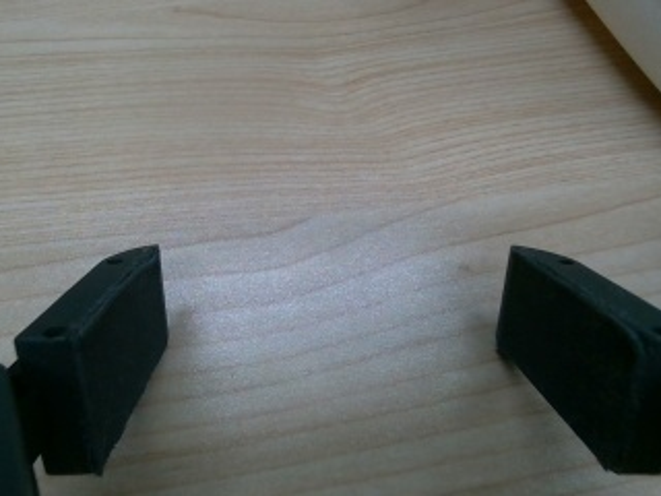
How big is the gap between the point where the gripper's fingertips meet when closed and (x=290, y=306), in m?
0.013

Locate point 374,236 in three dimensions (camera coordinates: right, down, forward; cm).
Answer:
(1.1, -0.3, 11.8)

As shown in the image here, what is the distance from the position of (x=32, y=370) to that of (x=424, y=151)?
0.364 feet

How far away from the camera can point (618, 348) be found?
2.61 inches

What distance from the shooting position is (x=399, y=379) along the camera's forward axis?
0.101 m

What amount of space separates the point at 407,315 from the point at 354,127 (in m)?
0.060

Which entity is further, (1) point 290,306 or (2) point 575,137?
(2) point 575,137

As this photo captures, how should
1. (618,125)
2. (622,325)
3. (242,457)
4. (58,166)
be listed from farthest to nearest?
(618,125), (58,166), (242,457), (622,325)

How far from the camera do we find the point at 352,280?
112mm

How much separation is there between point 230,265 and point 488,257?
0.215 feet

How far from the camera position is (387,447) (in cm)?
9.4

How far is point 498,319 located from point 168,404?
76 mm

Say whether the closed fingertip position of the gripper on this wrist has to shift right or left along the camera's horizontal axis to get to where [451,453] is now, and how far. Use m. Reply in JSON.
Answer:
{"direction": "right", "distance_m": 0.026}

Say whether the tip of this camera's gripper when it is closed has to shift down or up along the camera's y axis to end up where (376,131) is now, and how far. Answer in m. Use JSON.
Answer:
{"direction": "up", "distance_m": 0.042}

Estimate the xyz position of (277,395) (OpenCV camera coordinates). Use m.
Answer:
(-0.012, 0.032, 0.097)

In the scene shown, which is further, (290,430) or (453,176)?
(453,176)

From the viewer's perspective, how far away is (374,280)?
11.2 centimetres

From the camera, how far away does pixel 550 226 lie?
124mm

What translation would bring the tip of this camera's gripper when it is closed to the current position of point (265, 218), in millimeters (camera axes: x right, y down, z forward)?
(-16, -16, 4)

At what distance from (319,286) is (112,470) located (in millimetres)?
59

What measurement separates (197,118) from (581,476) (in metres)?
0.131

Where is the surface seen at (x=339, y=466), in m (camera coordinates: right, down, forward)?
(0.002, 0.044, 0.091)

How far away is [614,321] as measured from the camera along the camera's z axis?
67 millimetres

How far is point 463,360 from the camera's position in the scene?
0.104m

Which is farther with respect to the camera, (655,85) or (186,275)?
(655,85)

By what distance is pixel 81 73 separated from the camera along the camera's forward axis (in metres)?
0.139

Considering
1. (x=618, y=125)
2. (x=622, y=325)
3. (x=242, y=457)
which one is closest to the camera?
(x=622, y=325)
